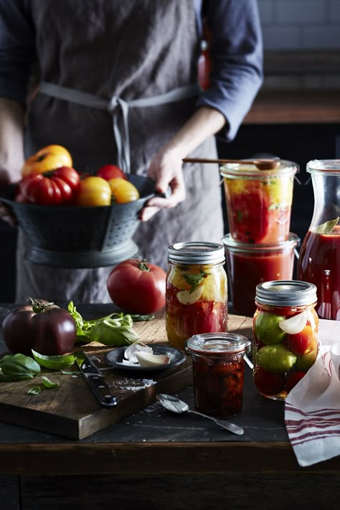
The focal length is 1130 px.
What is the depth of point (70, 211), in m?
1.693
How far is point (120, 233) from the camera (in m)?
1.778
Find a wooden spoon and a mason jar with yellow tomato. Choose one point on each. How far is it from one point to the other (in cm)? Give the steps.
Wooden spoon: pixel (242, 161), depth ~ 163.5 cm
Mason jar with yellow tomato: pixel (196, 291), depth ~ 147.0 cm
Offset in the image plane ~ 19.6 cm
Depth offset = 163.5 - 147.0 = 16.5 cm
Straight-line distance = sqrt(offset in the image plane**2 + depth offset**2) = sqrt(19.6**2 + 16.5**2) = 25.6 cm
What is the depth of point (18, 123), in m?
2.150
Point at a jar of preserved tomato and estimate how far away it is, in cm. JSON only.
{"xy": [284, 336], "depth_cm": 132.6}
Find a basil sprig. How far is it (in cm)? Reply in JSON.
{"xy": [105, 328], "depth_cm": 150.5}
